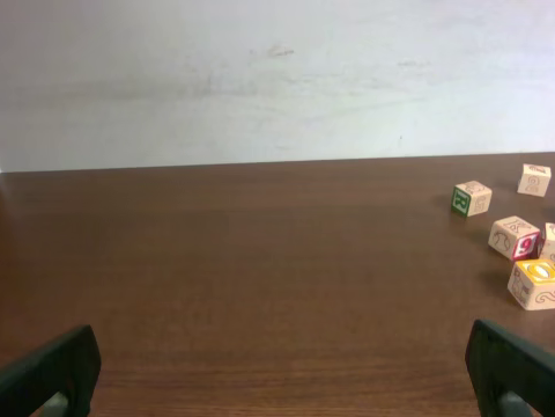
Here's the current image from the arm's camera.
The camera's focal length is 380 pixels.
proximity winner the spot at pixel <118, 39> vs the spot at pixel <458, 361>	The spot at pixel <458, 361>
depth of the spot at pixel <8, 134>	65.0 cm
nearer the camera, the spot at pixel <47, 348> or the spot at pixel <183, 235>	The spot at pixel <47, 348>
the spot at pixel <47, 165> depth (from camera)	67.5 cm
